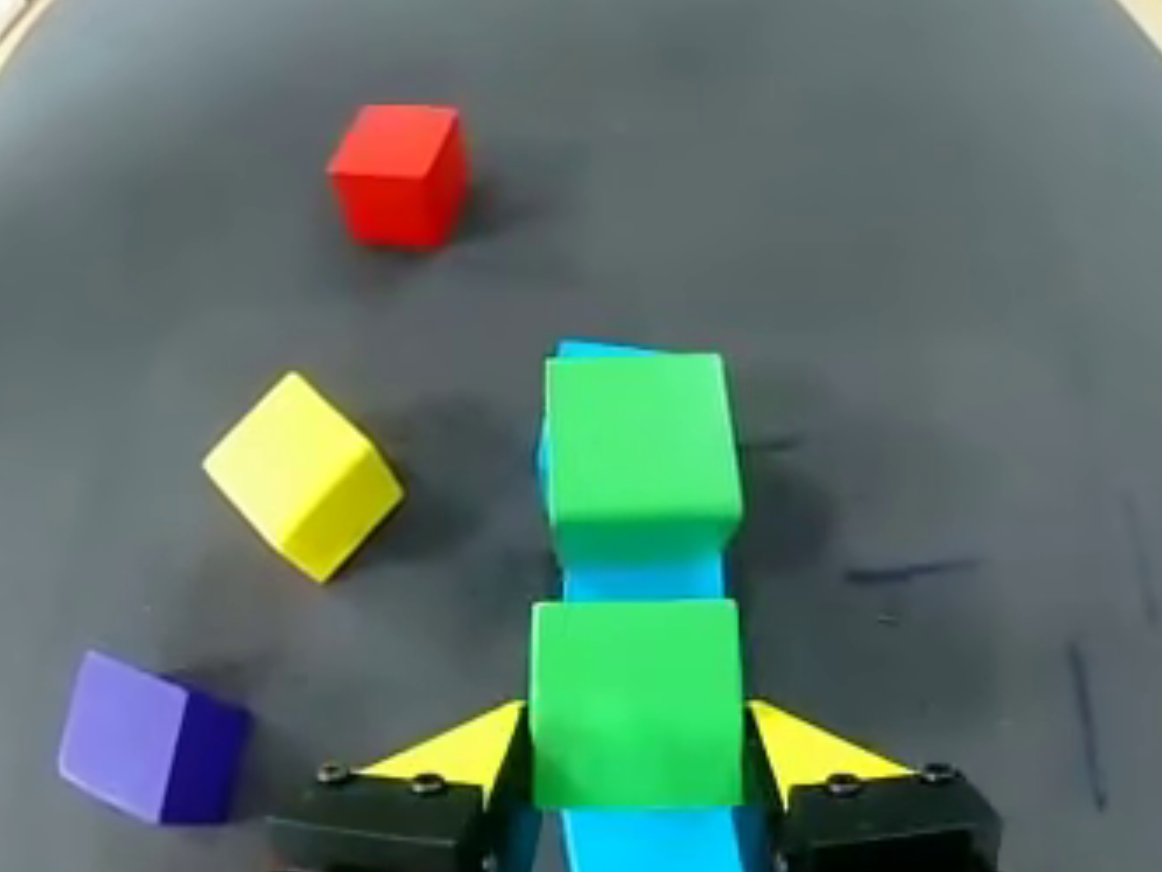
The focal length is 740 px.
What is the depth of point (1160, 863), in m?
0.140
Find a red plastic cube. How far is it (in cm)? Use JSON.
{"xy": [397, 169], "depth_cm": 17.9}
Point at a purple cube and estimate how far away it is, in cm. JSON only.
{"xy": [155, 747], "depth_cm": 11.1}
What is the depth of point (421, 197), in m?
0.185
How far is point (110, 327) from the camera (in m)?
0.185
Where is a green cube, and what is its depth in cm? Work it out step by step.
Location: (635, 681)
Edges: (530, 703), (740, 703)
Apparent size = 740 - 530 = 210 px
Real size ≈ 2.8 cm
Distance = focal length × real size / apparent size = 740 × 2.8 / 210 = 9.9 cm
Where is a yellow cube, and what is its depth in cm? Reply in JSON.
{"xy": [295, 467], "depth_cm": 14.0}
